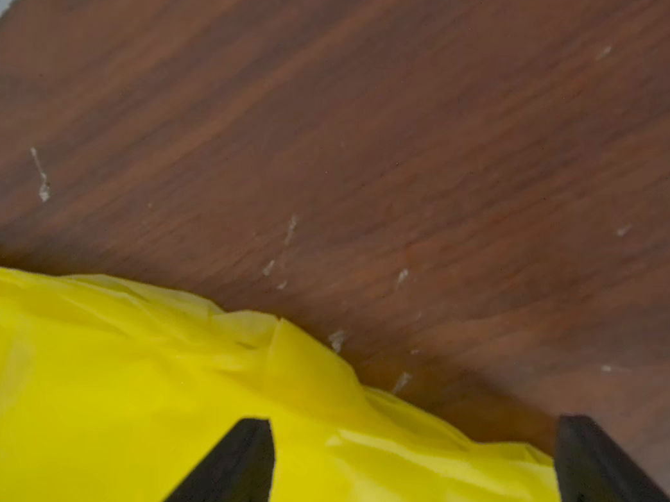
Please estimate the fingertips' distance from the yellow fabric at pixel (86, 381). No need to be exact. Reply in plain English.
Answer:
The gap from the gripper tips to the yellow fabric is around 12 cm.
